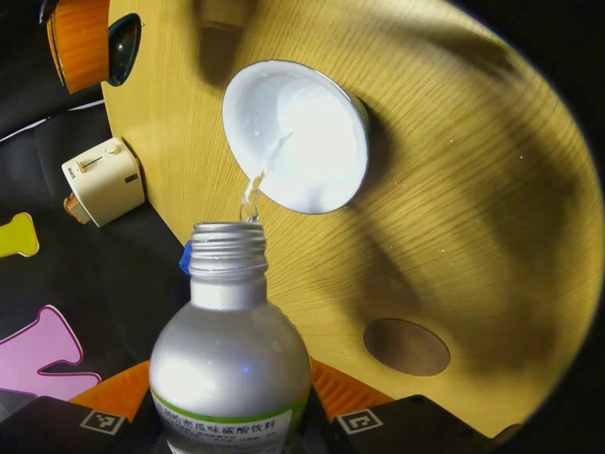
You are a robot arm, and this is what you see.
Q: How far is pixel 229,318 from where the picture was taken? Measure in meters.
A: approximately 0.076 meters
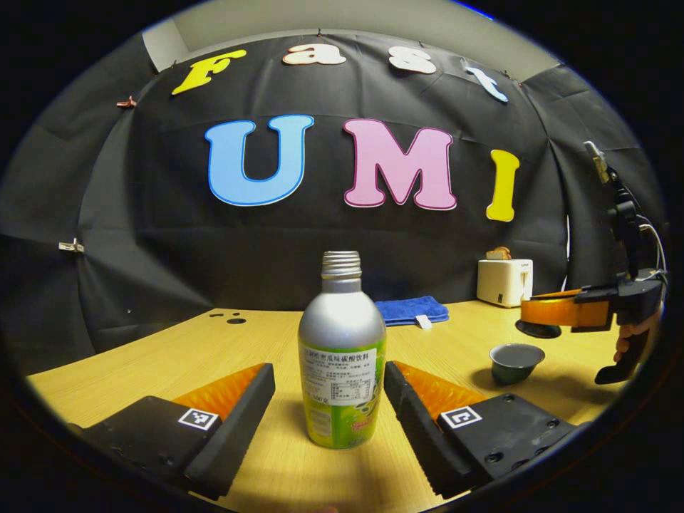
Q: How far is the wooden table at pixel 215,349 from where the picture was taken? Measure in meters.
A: approximately 0.336 meters
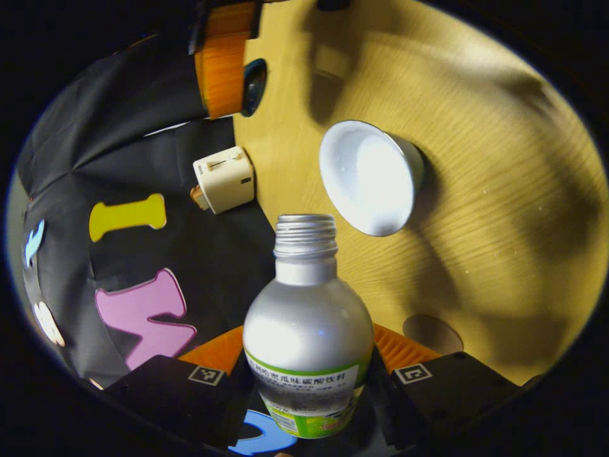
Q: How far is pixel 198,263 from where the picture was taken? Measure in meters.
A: approximately 0.468 meters
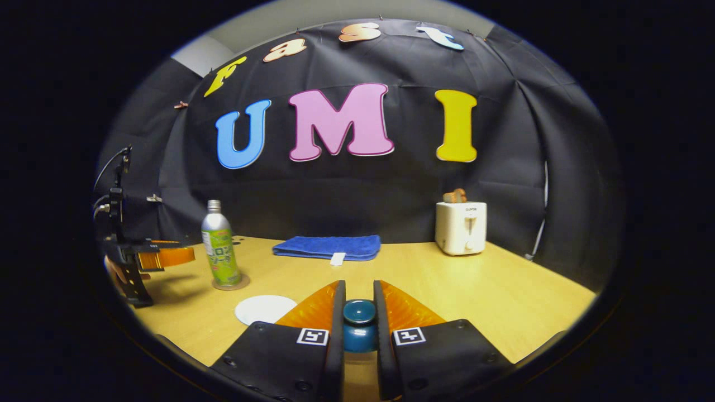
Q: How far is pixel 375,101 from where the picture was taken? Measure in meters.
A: approximately 0.548 meters
